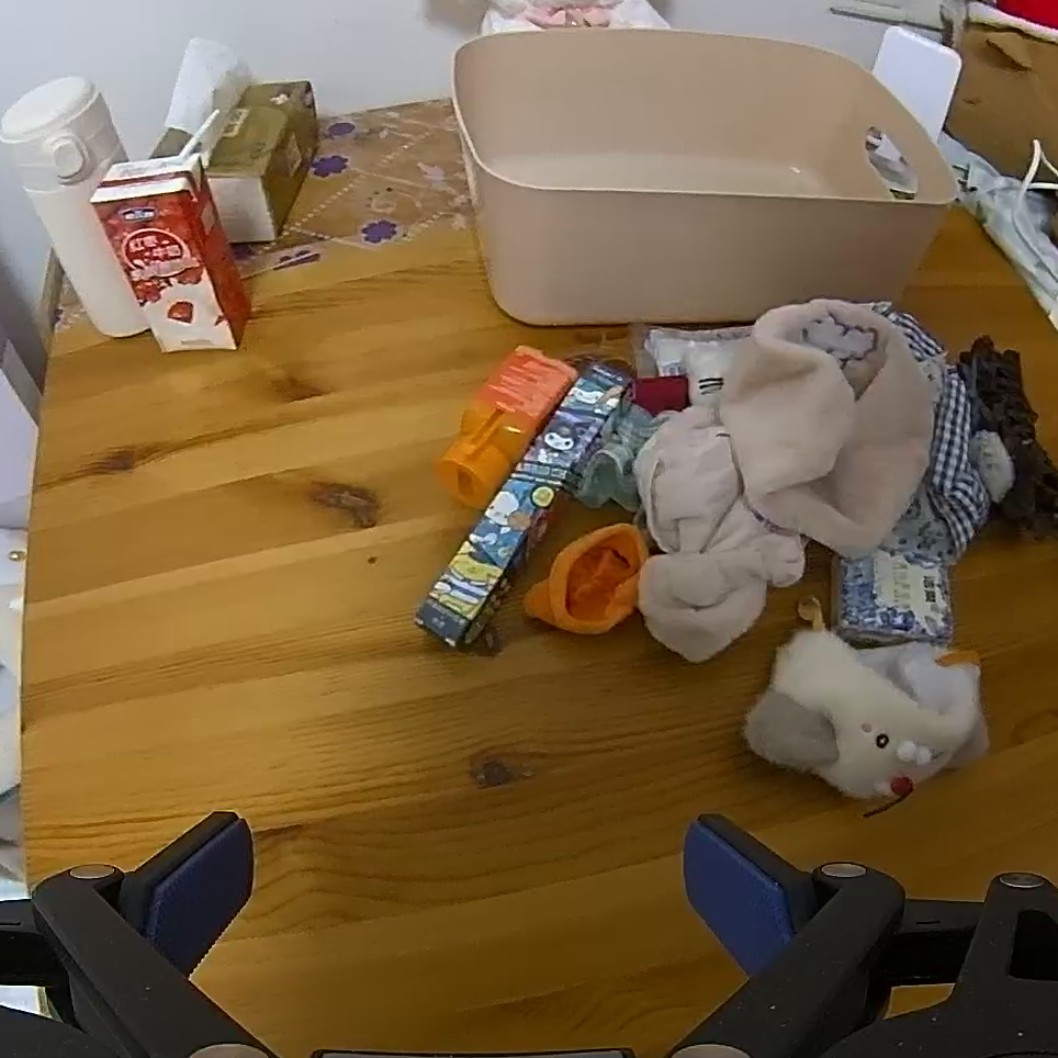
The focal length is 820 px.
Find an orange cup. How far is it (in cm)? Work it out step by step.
Pixel: (486, 445)
Opposite edges: (451, 494), (546, 355)
Span in pixels = √((546 − 451)² + (494 − 355)²) = 168 px
Real span ≈ 8.8 cm
Depth = focal length × real span ÷ span in pixels = 820 × 8.8 ÷ 168 = 43.0 cm
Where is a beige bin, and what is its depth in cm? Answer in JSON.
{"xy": [694, 210], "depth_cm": 37.2}
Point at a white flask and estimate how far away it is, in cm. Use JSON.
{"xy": [74, 199], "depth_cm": 37.8}
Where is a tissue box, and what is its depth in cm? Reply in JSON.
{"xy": [266, 155], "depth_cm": 47.6}
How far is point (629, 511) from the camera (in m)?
0.42
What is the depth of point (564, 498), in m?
0.41
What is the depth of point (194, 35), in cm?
49.2
